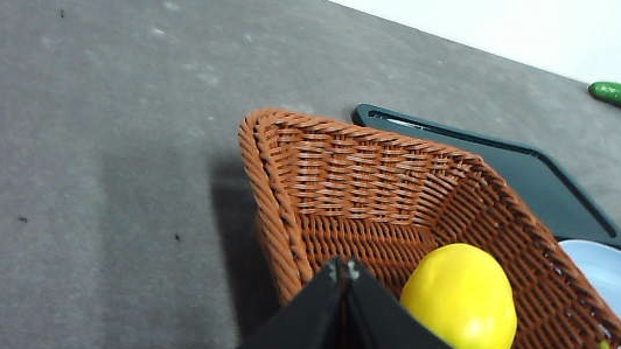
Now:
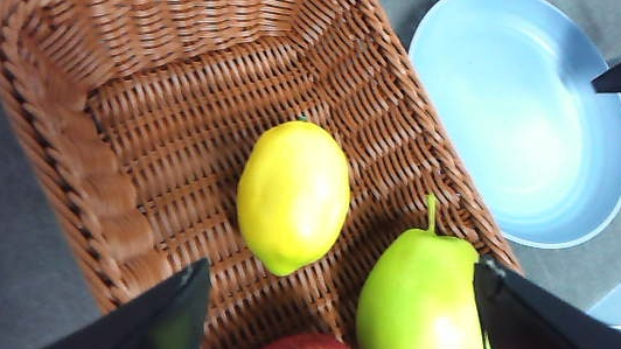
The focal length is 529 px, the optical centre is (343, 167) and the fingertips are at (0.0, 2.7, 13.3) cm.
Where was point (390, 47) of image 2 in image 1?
[537, 226]
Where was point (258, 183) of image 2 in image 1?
[432, 273]
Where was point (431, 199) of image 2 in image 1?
[604, 346]
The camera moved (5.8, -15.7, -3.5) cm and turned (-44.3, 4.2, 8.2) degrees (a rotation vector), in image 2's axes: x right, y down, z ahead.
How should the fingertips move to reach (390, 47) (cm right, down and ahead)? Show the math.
Same point in image 1: (537, 226)
Lens distortion: small
With the camera's turn undone = (537, 226) rotated by (44.3, -4.2, -8.2) degrees = (512, -277)
Parallax in y = -277 - 47 = -324 px
Pixels from centre = -277 - 167 = -444 px
Depth = (focal length * move down - pixels from centre * move ahead) / parallax = (529 * (-15.7) - (-444) * (-3.5)) / (-324) = (-8305.3 - 1554) / (-324) = -9859.3 / (-324) = 30.4 cm
Right of the camera = (x - centre x) * depth / focal length = (390 - 343) * 30.4 / 529 = 2.7 cm
Down from the camera = (y - centre y) * depth / focal length = (47 - 167) * 30.4 / 529 = -6.9 cm
Offset = (right, down, depth) - fingertips = (2.7, -6.9, 30.4) - (0.0, 2.7, 13.3) = (2.7, -9.6, 17.1) cm
Between the fingers? no
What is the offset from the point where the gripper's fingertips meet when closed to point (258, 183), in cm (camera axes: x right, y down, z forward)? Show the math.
Same point in image 1: (432, 273)
Lens distortion: small
With the camera's turn undone = (432, 273) rotated by (44.3, -4.2, -8.2) degrees = (385, -188)
Parallax in y = -188 - 183 = -371 px
Pixels from centre = -188 - 167 = -355 px
Depth = (focal length * move down - pixels from centre * move ahead) / parallax = (529 * (-15.7) - (-355) * (-3.5)) / (-371) = (-8305.3 - 1242.5) / (-371) = -9547.8 / (-371) = 25.7 cm
Right of the camera = (x - centre x) * depth / focal length = (258 - 343) * 25.7 / 529 = -4.1 cm
Down from the camera = (y - centre y) * depth / focal length = (183 - 167) * 25.7 / 529 = 0.8 cm
Offset = (right, down, depth) - fingertips = (-4.1, 0.8, 25.7) - (0.0, 2.7, 13.3) = (-4.1, -1.9, 12.4) cm
Between the fingers? no
